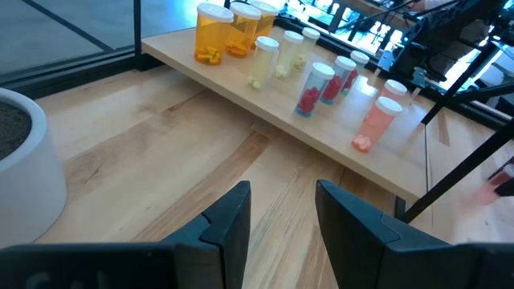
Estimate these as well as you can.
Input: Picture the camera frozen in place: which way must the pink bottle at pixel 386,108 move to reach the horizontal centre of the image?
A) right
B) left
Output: B)
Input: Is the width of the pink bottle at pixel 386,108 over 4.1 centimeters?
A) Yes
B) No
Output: B)
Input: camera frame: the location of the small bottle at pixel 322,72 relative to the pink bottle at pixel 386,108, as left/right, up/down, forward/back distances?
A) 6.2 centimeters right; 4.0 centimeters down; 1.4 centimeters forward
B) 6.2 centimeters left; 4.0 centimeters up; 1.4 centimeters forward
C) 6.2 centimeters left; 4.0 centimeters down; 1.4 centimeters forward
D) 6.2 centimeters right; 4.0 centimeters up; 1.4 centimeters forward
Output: B)
